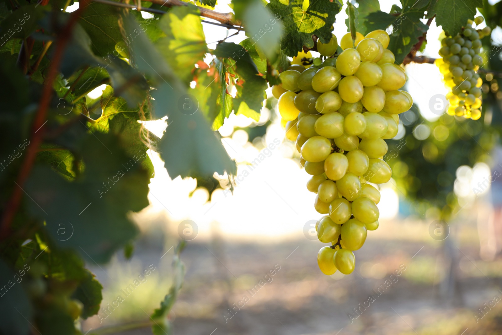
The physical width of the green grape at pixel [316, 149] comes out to 2.1 cm.
